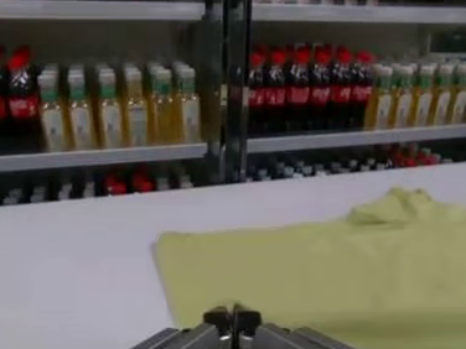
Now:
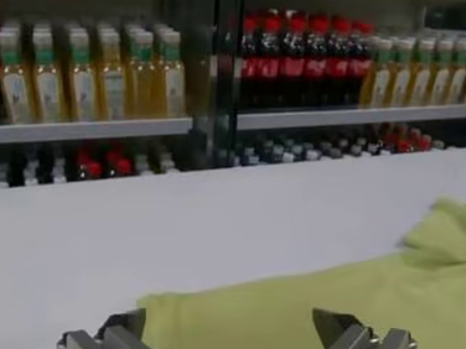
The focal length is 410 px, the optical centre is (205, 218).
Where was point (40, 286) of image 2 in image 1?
[72, 271]
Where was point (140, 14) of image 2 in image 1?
[161, 54]
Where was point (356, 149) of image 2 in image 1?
[364, 168]
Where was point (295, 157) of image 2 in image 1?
[304, 176]
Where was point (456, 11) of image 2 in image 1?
[460, 37]
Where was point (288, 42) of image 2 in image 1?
[294, 73]
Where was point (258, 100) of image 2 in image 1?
[268, 126]
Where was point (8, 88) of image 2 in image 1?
[46, 122]
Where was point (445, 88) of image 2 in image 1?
[448, 109]
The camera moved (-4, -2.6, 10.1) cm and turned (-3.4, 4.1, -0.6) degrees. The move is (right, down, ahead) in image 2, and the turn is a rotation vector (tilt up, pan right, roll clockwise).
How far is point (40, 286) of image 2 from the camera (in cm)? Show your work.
In image 1: (72, 271)
Lens distortion: small
Without the rotation = (72, 271) rotated by (3.4, -4.1, 0.6) degrees = (39, 246)
Disparity in y = 246 - 286 = -40 px
Pixels from centre = 246 - 218 = 28 px
Depth = (focal length · move down - pixels from centre · move ahead) / disparity = (410 · (-2.6) - 28 · 10.1) / (-40) = (-1066 - 282.8) / (-40) = -1348.8 / (-40) = 33.7 cm
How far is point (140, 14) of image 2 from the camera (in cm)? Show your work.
In image 1: (161, 54)
Lens distortion: small
Without the rotation = (161, 54) rotated by (3.4, -4.1, 0.6) degrees = (131, 23)
Disparity in x = 131 - 140 = -9 px, too small to triangulate
Estimated depth ≈ 118.2 cm
